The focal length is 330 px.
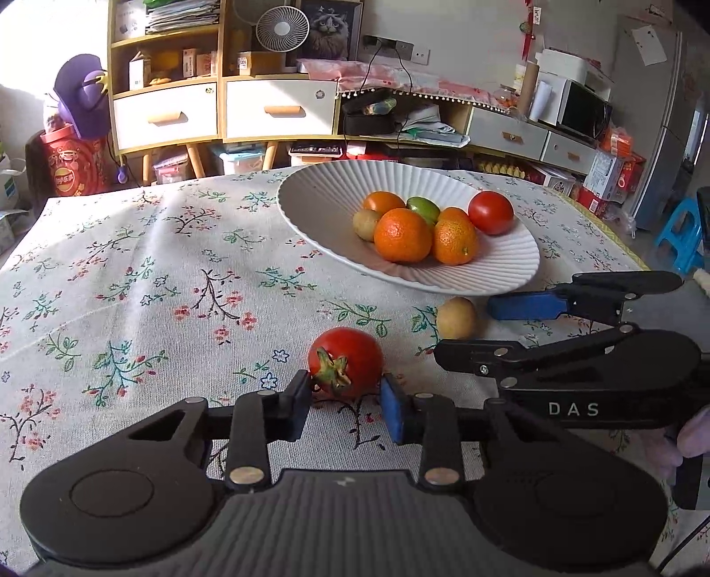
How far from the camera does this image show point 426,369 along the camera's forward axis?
0.179 m

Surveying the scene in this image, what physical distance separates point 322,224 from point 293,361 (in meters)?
0.109

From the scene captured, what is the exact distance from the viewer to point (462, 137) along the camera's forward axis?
109.5 centimetres

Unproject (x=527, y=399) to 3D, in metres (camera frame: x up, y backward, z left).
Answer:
(-0.035, -0.103, -0.066)

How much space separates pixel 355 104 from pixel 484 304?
993 millimetres

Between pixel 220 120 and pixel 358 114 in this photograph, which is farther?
pixel 358 114

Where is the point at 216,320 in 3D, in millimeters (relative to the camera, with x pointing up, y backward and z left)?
(-10, -189, 77)

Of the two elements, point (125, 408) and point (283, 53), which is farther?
point (283, 53)

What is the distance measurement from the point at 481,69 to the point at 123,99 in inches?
57.56

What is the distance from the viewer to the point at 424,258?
0.241 metres

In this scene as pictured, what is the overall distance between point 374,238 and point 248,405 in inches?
6.45

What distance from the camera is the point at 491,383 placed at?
0.173 metres

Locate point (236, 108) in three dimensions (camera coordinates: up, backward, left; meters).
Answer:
(0.611, -0.867, 0.338)

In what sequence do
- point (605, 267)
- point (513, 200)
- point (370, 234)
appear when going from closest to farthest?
point (370, 234) → point (605, 267) → point (513, 200)

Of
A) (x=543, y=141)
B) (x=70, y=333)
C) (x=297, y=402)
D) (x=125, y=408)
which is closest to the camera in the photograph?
(x=297, y=402)

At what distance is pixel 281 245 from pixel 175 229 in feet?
0.311

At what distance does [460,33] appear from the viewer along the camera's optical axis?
1025 millimetres

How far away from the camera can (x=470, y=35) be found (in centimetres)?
102.9

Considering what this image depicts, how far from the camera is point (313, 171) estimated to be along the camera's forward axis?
27.5 centimetres

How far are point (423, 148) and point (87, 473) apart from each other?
51.67 inches

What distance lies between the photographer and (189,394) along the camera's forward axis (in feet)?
0.495

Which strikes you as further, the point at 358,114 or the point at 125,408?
the point at 358,114

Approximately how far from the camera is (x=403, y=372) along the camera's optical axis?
0.578 feet
